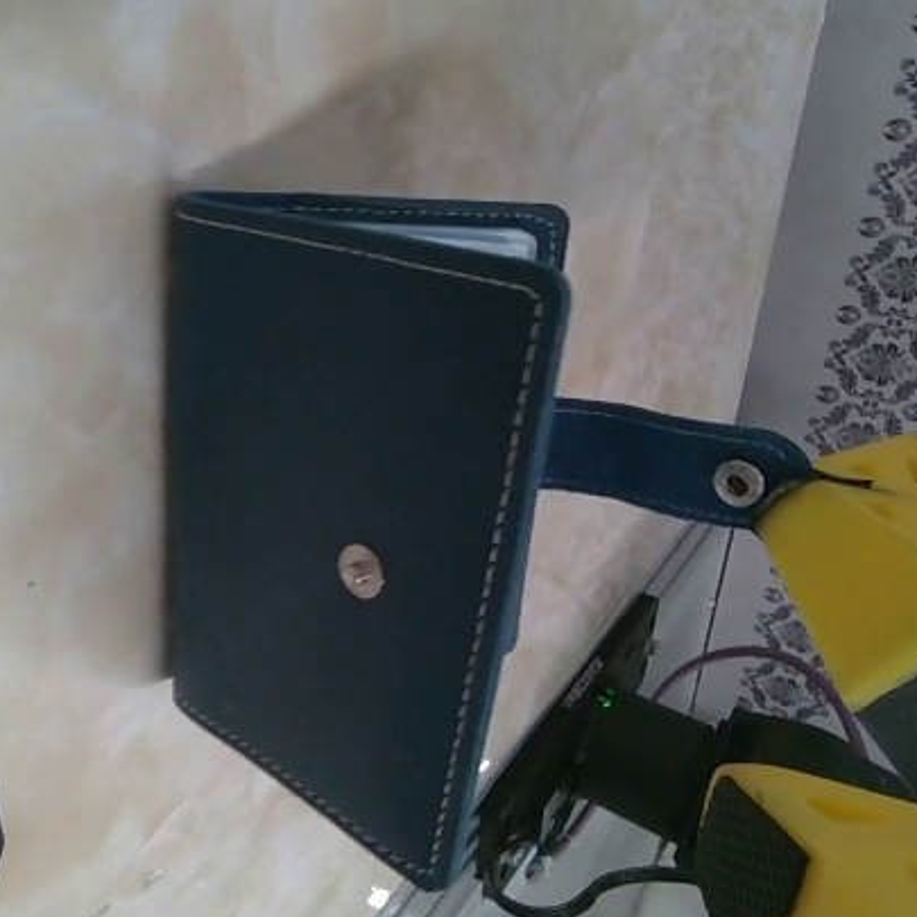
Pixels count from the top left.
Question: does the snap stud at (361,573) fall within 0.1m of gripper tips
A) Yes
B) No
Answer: A

